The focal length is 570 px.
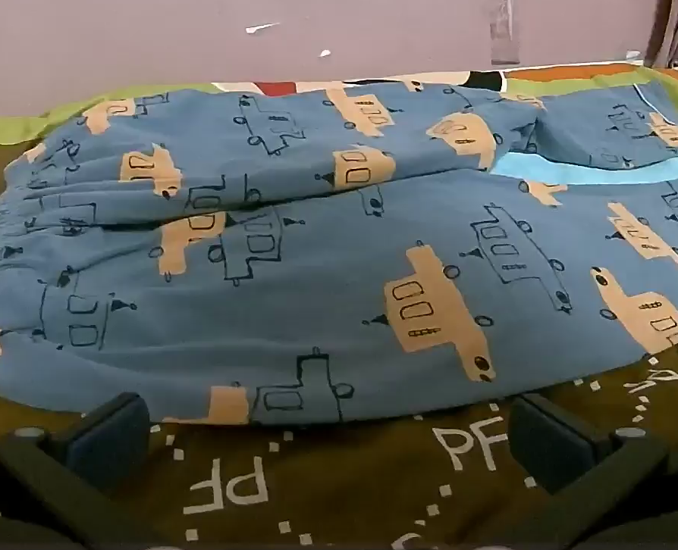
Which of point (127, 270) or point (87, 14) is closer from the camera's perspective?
point (127, 270)

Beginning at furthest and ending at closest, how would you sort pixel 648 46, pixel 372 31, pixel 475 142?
pixel 648 46 > pixel 372 31 > pixel 475 142

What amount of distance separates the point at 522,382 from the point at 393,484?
0.271ft

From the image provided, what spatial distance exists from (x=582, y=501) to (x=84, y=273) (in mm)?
267

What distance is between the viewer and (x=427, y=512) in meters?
0.192

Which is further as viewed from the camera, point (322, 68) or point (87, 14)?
point (322, 68)

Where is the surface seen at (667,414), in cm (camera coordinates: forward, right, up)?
(21.0, 14.3, -6.1)

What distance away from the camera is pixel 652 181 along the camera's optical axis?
42.0cm

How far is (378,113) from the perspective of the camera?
17.88 inches

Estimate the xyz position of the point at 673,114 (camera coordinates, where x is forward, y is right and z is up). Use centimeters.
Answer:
(50.7, 35.6, 16.8)

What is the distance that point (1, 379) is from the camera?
214mm

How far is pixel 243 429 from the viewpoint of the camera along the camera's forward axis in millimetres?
218

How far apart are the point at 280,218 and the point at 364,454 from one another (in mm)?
158

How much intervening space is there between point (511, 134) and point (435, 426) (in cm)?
27.6

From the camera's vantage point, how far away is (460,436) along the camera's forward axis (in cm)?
22.1

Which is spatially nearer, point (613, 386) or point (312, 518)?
point (312, 518)

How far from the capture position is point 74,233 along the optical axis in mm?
291

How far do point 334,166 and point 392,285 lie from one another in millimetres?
94

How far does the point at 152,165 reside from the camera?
0.336m

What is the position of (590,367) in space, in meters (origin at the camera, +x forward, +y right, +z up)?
(0.255, 0.123, -0.046)

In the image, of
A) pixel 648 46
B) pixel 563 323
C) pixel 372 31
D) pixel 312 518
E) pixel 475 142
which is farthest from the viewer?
pixel 648 46

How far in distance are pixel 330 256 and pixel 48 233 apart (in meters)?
0.159

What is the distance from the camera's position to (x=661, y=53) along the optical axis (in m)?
0.696
